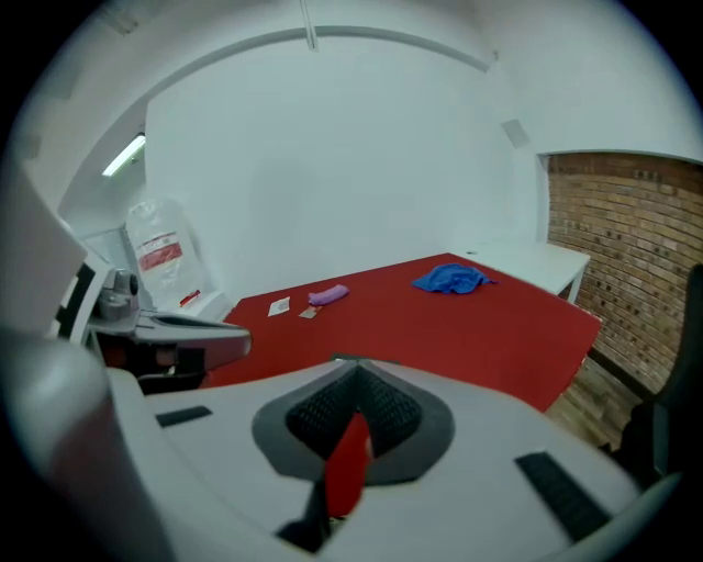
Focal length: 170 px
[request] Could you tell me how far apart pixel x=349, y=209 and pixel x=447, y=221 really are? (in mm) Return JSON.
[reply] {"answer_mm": 573}
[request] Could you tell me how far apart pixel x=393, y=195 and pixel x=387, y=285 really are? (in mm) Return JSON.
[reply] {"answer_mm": 461}
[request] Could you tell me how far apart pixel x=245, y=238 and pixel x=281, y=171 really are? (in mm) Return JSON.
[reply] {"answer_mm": 354}
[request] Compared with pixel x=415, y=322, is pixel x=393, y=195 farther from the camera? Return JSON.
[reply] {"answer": true}
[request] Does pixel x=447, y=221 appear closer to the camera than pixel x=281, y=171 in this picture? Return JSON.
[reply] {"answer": false}
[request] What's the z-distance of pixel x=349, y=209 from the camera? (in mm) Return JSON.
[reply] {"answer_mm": 751}
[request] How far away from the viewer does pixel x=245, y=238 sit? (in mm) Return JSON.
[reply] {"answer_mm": 697}
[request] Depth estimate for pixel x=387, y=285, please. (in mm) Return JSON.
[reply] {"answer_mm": 661}
